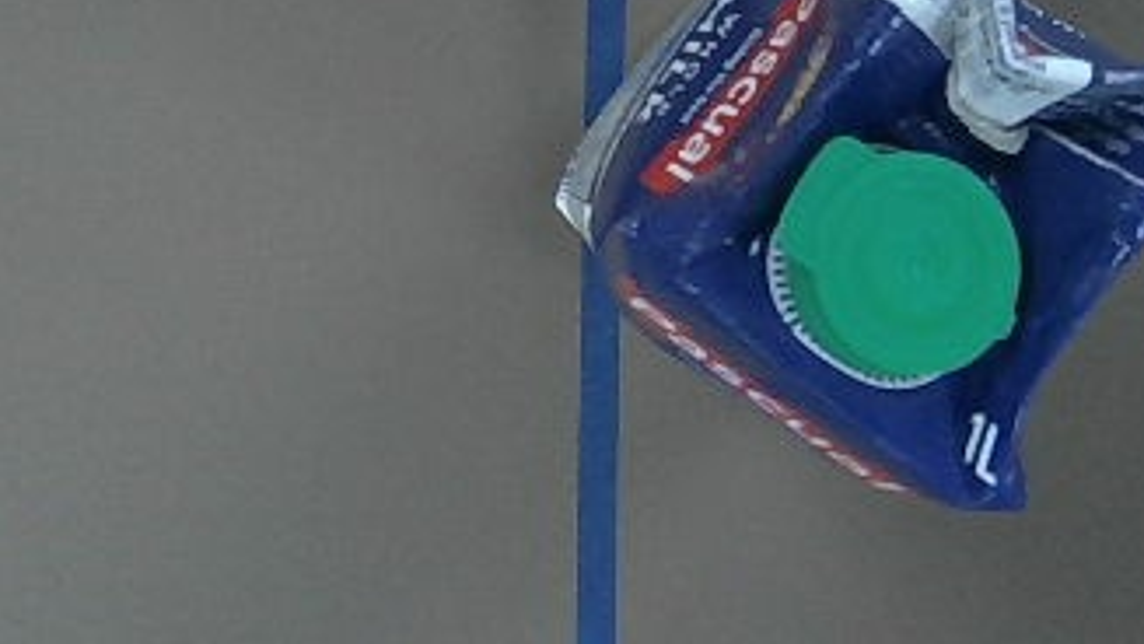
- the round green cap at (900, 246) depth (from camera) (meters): 0.219
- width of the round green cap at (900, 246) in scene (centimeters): 3.4
